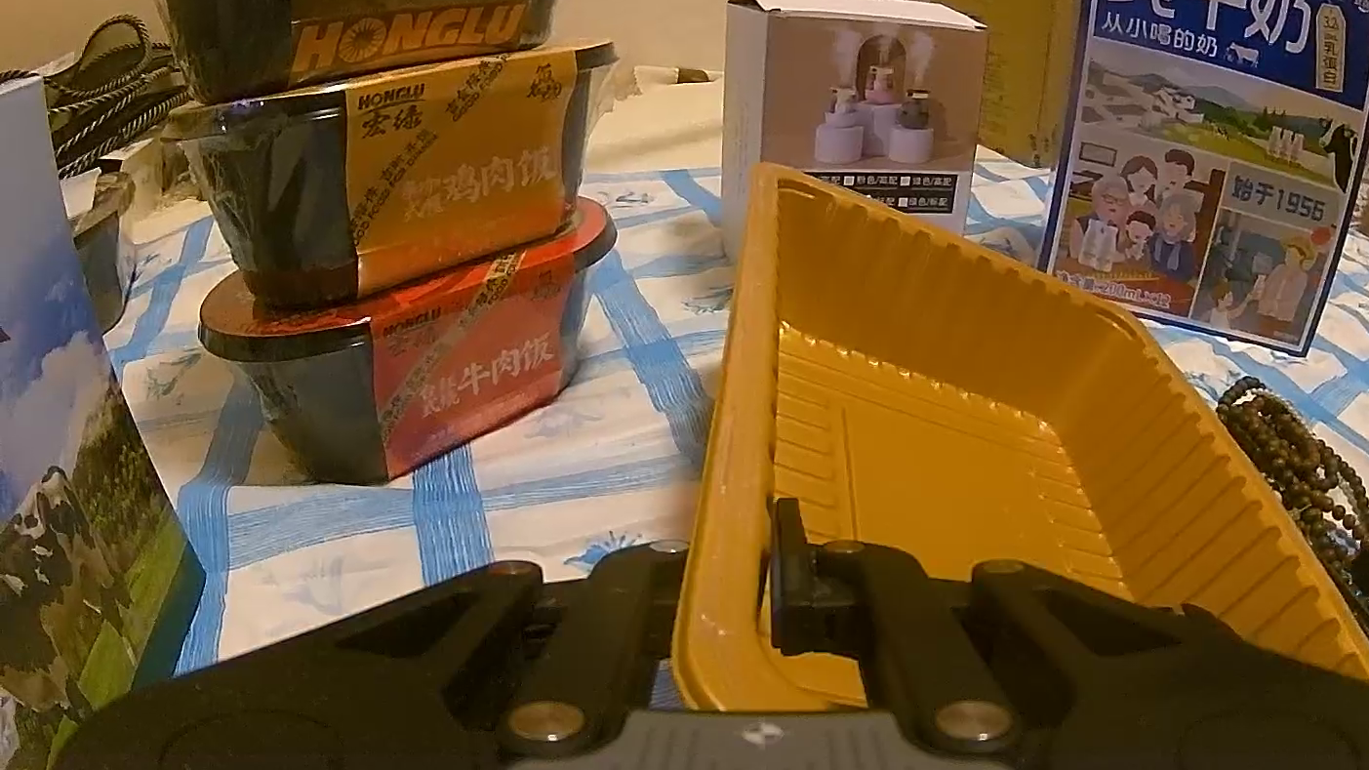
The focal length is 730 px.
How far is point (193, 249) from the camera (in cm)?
48.2
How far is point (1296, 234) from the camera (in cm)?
39.8
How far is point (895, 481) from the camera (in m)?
0.259
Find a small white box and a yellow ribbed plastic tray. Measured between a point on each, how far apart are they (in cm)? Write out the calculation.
Small white box: pixel (854, 92), depth ≈ 38.0 cm
Yellow ribbed plastic tray: pixel (951, 405), depth ≈ 32.1 cm
Offset in the image plane ≈ 16.8 cm
Depth offset = 38.0 − 32.1 = 5.9 cm
Straight-line distance = √(offset in the image plane² + depth offset²) = √(16.8² + 5.9²) = 17.8 cm
